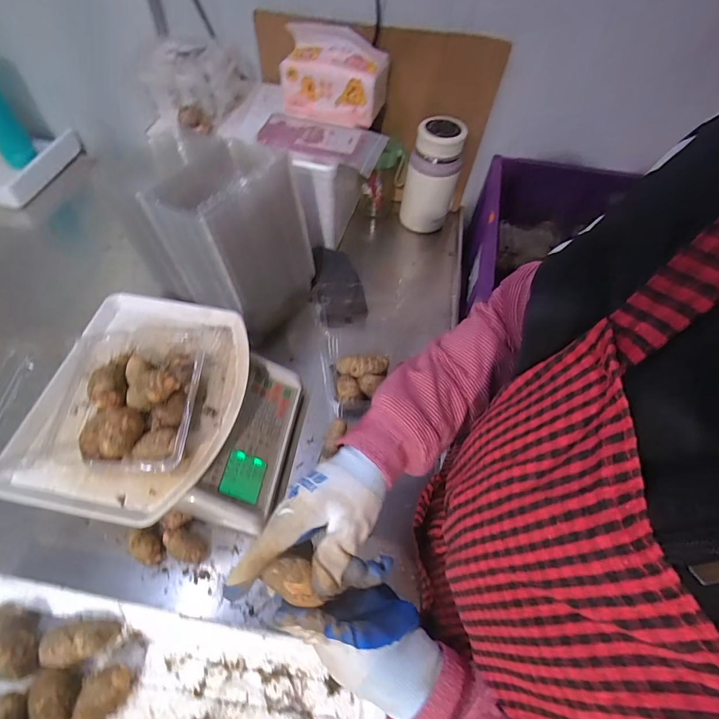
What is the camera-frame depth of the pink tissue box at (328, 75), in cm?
64.6
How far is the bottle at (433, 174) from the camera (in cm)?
76.5
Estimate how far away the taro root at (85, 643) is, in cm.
41.0
